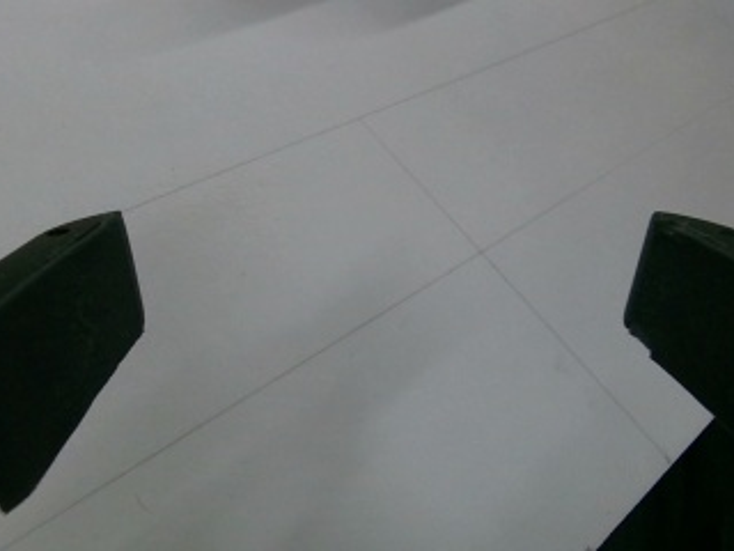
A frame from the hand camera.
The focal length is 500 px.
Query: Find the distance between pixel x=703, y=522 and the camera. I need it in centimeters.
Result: 18.0 centimeters.
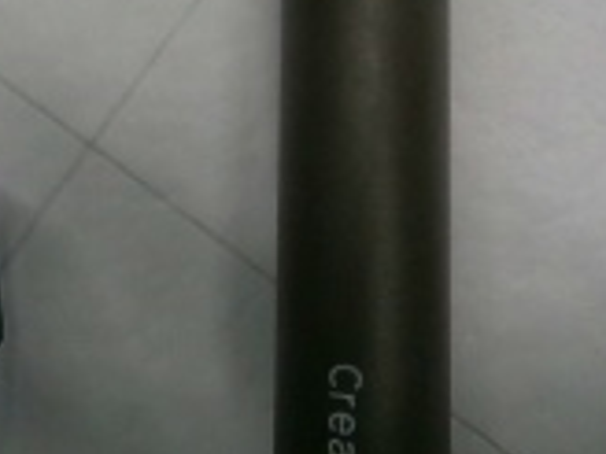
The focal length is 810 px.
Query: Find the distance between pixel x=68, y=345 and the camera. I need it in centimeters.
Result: 10.3 centimeters.
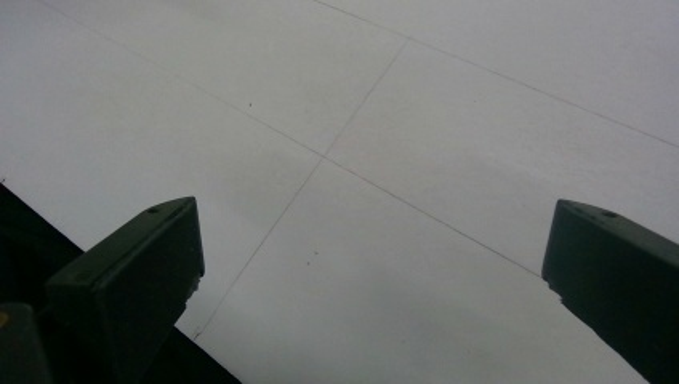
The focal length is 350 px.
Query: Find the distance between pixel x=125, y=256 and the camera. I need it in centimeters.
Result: 6.3 centimeters.
